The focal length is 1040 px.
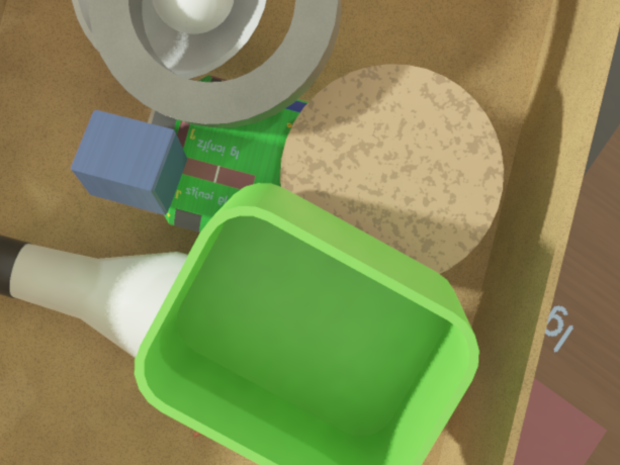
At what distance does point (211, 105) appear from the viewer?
46.5 centimetres

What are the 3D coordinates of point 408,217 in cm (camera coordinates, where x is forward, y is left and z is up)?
(47.9, -4.5, 0.7)

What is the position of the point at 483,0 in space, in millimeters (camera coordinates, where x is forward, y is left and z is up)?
(584, -98, 130)

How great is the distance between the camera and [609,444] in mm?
580

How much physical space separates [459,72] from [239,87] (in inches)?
6.54

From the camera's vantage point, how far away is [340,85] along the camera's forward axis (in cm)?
48.7

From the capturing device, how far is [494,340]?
52.2 cm

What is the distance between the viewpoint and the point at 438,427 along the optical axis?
403mm

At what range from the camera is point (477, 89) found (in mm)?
581

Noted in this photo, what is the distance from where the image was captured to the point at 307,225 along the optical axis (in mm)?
408

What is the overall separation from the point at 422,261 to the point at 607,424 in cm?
18.1

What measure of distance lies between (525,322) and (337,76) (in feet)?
0.598

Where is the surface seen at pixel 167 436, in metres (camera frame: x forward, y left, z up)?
(0.559, 0.077, -0.110)

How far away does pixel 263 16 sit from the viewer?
0.574 m

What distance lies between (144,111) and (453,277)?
19.3 centimetres

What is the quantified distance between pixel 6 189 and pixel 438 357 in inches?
10.00

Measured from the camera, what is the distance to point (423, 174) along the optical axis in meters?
0.479

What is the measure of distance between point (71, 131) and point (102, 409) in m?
0.151
